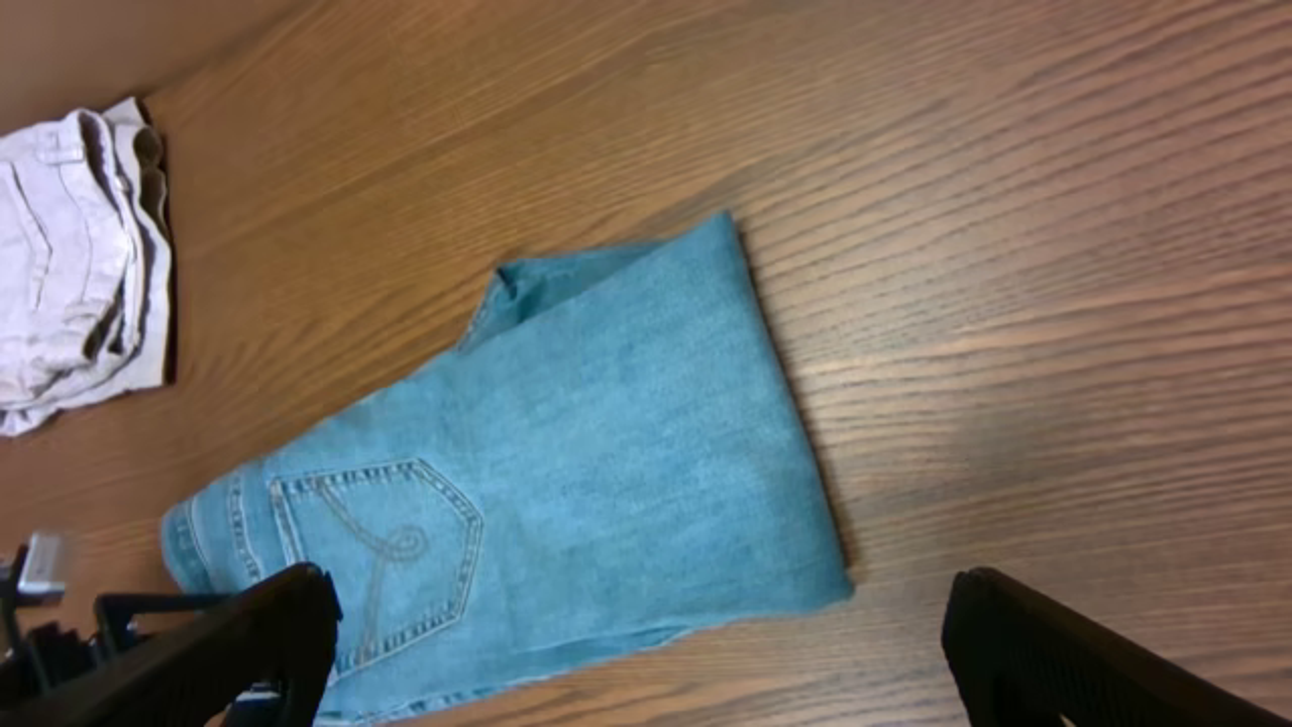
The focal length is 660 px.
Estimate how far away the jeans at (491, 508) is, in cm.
40.5
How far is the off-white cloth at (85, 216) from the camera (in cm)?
57.4
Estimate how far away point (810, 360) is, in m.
0.357
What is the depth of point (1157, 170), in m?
0.300
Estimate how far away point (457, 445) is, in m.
0.414
